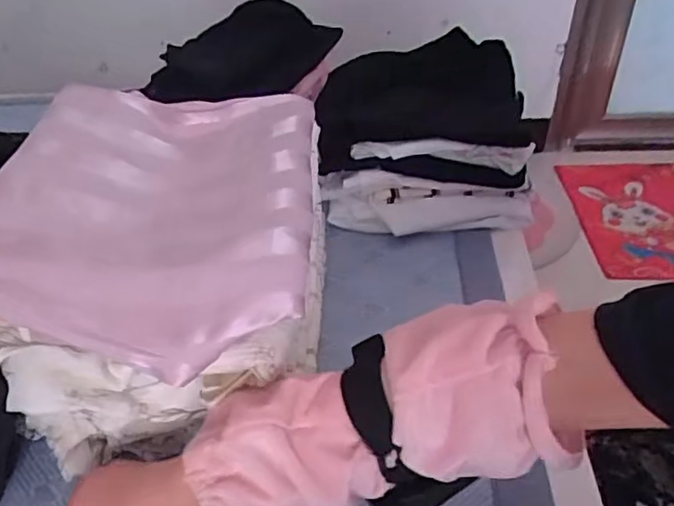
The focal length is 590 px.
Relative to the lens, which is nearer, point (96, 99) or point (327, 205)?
point (96, 99)

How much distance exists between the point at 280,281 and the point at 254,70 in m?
0.539

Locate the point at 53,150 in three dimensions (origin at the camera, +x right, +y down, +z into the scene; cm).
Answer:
(-22.2, -8.0, 43.1)

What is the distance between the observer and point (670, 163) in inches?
68.06

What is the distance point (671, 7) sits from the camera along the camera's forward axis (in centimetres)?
177.9

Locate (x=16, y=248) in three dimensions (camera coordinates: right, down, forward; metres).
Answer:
(-0.210, -0.003, 0.359)

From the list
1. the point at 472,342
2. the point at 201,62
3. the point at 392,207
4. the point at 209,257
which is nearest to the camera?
the point at 472,342

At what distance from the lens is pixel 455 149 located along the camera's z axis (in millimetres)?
657

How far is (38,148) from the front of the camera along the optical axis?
428 mm

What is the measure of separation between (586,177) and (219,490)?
5.078ft

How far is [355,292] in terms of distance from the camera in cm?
60.0

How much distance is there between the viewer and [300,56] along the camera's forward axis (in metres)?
0.833

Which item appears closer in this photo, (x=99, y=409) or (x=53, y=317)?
(x=53, y=317)

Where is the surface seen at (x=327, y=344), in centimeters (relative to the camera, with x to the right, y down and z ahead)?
(-1.2, 8.4, 54.5)

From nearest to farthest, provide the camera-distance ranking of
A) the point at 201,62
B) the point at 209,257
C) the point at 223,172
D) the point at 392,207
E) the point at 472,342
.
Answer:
1. the point at 472,342
2. the point at 209,257
3. the point at 223,172
4. the point at 392,207
5. the point at 201,62

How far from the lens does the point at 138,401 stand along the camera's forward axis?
0.389 m

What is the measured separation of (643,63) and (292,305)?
1851mm

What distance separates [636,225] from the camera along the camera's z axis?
4.882ft

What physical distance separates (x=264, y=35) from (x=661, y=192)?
1251mm

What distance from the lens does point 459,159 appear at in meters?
0.663

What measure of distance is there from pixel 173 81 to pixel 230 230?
48.7 cm

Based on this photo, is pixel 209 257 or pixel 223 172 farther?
pixel 223 172

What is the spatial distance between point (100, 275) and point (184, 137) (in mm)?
185
